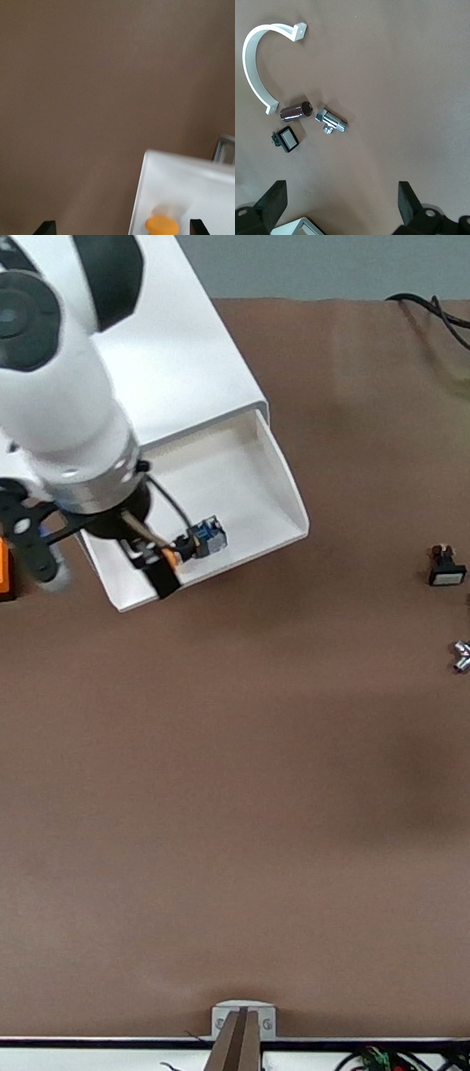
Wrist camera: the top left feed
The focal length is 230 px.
[request] How far to the left or right of where the gripper is pointing is the button at (162, 227) in mm?
[reply] Right by 39mm.
[request] on the wrist cam picture how far up or down is the button at (162, 227) from where the fingers aim
Give it in mm.
[reply] Down by 49mm.
[request] Tell me the distance between the camera and the button at (162, 227). Give it in mm.
[reply] Roughly 258mm.
